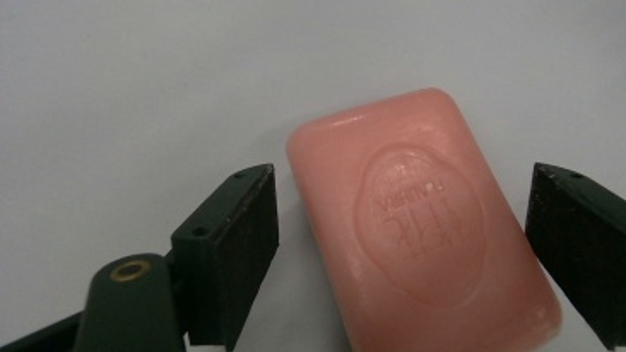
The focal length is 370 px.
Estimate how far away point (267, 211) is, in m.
0.089
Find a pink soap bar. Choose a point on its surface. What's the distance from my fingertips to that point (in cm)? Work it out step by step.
Where the fingertips would meet: at (394, 190), depth ≈ 11.4 cm
Pink soap bar: at (447, 299), depth ≈ 8.7 cm
Ahead = object depth - fingertip depth = 8.7 - 11.4 = -2.7 cm
Right of the fingertips ≈ 1.0 cm
Down from the fingertips ≈ 2.4 cm
Straight-line distance = √(ahead² + right² + down²) = √((-2.7)² + 1.0² + 2.4²) = 3.7 cm
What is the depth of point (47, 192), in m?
0.120
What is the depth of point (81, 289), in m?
0.111
